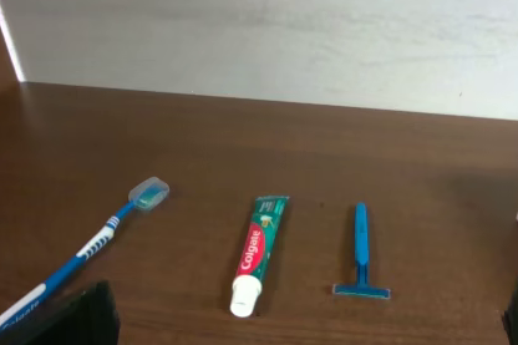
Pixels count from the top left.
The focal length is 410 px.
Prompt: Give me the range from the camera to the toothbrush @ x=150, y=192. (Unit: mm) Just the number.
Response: 391

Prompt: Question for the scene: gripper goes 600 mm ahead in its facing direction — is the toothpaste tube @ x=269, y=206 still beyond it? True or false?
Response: False

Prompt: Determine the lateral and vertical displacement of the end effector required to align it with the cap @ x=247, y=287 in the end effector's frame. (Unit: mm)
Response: left 49, down 137

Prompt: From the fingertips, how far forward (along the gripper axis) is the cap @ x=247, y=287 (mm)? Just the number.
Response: 145

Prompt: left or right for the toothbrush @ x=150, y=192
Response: left

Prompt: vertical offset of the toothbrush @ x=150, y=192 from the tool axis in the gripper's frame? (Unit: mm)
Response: down 131

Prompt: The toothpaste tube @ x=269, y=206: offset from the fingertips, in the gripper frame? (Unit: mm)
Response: left 43, down 135, forward 248

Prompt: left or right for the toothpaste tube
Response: left

